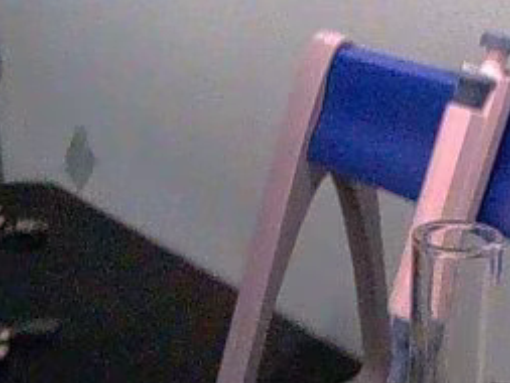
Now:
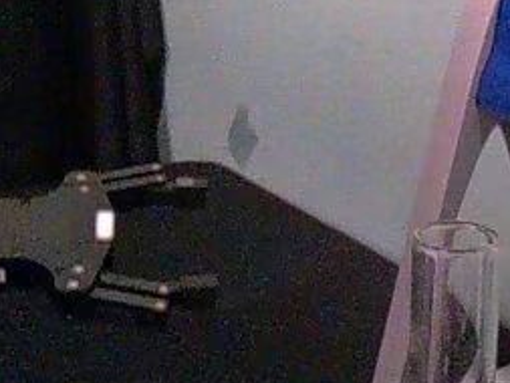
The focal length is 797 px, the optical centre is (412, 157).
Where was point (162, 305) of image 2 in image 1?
[2, 351]
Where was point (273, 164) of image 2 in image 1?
[113, 186]
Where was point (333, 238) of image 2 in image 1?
[174, 265]
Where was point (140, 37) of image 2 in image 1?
out of view
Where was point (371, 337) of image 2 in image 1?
[211, 365]
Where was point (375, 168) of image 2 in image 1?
[216, 197]
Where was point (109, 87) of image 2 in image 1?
out of view
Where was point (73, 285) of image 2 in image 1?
out of view
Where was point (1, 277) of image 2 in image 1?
out of view
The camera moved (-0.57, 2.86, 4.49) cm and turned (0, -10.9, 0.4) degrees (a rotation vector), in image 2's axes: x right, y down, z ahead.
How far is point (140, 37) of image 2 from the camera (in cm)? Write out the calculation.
Match in image 1: out of view, so can't triangulate
Depth by eye: about 98.8 cm
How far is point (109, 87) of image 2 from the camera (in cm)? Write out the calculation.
Match in image 1: out of view, so can't triangulate
Depth by eye: about 98.8 cm
